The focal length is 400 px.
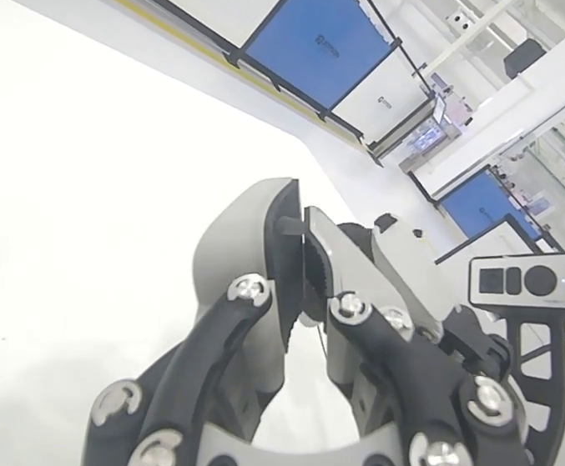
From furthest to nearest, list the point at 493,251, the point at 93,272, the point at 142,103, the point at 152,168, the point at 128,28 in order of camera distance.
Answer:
1. the point at 128,28
2. the point at 493,251
3. the point at 142,103
4. the point at 152,168
5. the point at 93,272

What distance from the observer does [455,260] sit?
106.8 centimetres

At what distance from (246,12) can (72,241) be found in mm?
2304

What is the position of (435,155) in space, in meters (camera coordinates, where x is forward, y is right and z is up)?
(3.846, 1.635, 0.832)

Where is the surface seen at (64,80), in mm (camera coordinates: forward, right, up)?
(350, -202, 143)

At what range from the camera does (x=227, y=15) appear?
6.959 feet

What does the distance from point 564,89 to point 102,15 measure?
3558 millimetres

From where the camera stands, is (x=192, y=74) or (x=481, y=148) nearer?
(x=192, y=74)

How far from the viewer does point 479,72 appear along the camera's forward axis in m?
4.852

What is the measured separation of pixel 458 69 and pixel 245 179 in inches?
219.56

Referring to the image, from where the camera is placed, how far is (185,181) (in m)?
0.401

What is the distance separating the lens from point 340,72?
2.884 meters

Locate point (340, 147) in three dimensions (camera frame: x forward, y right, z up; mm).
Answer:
(3143, 502, 736)

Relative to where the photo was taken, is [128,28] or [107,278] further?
[128,28]

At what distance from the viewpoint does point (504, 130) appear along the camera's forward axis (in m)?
3.369

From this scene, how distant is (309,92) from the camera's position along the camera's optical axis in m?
2.959

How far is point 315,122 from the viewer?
10.134 feet

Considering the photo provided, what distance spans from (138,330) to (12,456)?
0.093 m

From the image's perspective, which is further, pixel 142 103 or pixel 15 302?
pixel 142 103

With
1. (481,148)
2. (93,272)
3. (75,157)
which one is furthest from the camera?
(481,148)

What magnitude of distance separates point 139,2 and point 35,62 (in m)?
1.979

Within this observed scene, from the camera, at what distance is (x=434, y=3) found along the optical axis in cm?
517.6

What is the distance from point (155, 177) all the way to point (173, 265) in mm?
98
